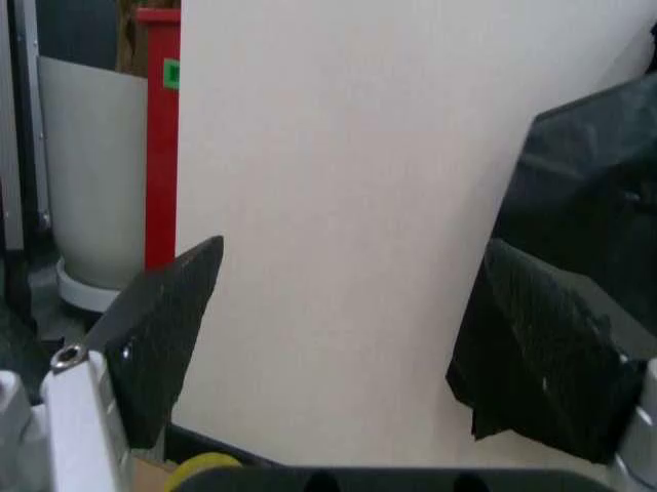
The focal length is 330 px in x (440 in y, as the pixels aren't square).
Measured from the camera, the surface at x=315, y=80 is 18 inches away.
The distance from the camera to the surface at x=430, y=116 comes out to 17 inches.
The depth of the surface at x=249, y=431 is 22 inches.
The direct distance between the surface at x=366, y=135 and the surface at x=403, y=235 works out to 4 inches.
